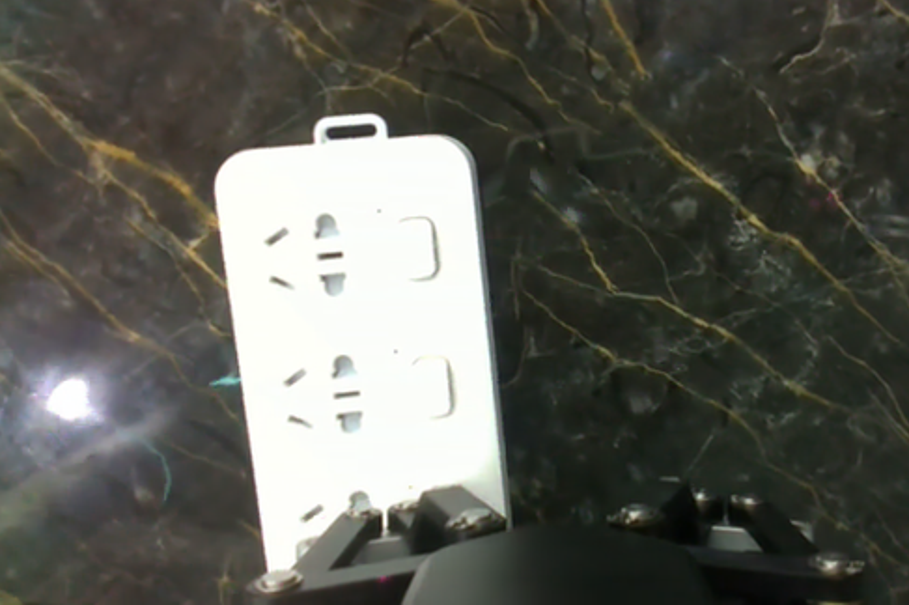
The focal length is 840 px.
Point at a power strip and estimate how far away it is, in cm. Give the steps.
Position in the image: (349, 211)
Edges: (238, 352), (488, 318)
Size in pixels = √((488 - 238)² + (352 - 318)²) = 252 px
Real size ≈ 7.3 cm
Distance = focal length · real size / size in pixels = 840 · 7.3 / 252 = 24.3 cm
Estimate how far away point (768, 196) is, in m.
0.28
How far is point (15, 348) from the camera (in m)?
0.27
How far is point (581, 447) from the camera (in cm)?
28.7
